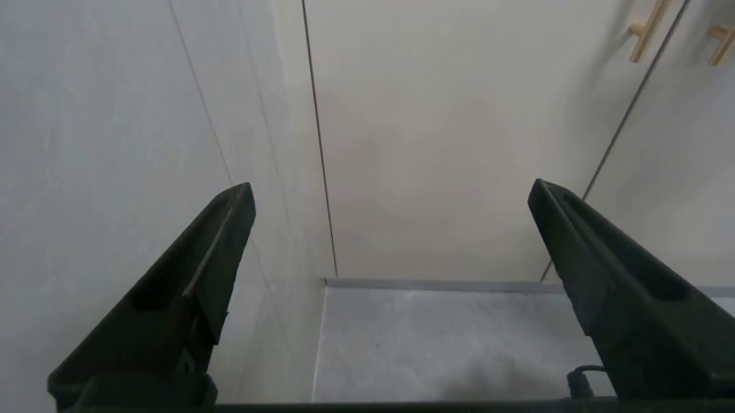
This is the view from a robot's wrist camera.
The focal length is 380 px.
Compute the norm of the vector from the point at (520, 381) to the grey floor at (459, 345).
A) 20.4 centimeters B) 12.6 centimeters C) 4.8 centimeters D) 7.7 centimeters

B) 12.6 centimeters

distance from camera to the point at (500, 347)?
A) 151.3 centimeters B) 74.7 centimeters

B) 74.7 centimeters

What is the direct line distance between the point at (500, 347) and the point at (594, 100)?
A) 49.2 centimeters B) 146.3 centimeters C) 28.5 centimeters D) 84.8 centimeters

A) 49.2 centimeters

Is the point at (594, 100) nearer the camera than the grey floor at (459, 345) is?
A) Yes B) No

A) Yes

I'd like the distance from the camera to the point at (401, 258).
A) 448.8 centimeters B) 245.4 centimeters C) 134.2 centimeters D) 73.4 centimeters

D) 73.4 centimeters

